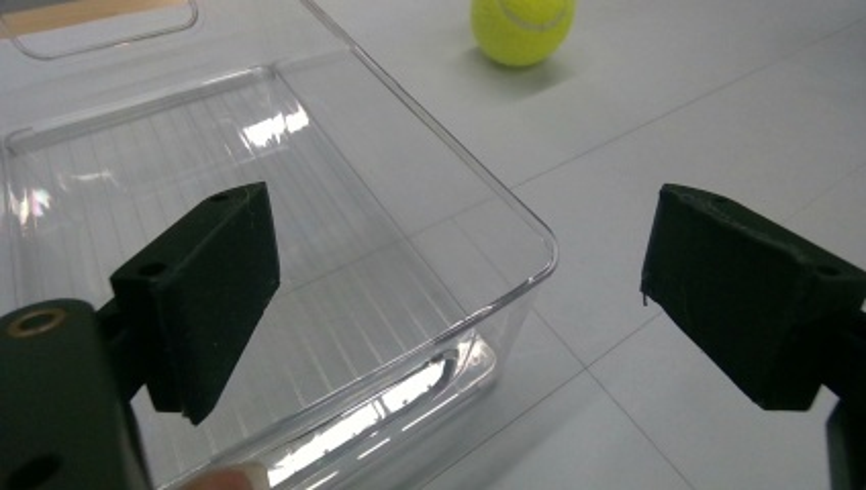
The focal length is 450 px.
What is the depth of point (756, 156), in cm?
25.9
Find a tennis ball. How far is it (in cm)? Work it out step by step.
Location: (521, 27)
Edge pixels: (474, 33), (566, 33)
Size in pixels = 566 − 474 = 92 px
Real size ≈ 5.7 cm
Depth = focal length × real size / size in pixels = 450 × 5.7 / 92 = 27.9 cm
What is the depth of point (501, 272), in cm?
19.7
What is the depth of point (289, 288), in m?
0.186
